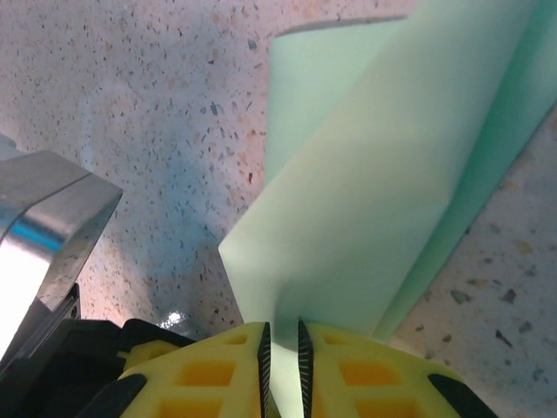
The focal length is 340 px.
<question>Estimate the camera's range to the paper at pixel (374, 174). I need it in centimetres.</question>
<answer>It's roughly 8.3 cm from the lens.</answer>
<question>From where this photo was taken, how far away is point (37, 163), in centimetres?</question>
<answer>That's 8.4 cm.</answer>
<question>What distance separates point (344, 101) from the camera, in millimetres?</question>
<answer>I'd say 88 mm.</answer>
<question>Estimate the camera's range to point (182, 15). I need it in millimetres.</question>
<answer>126 mm.</answer>
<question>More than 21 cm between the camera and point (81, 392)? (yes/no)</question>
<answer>no</answer>
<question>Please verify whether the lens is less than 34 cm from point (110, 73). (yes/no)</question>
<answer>yes</answer>
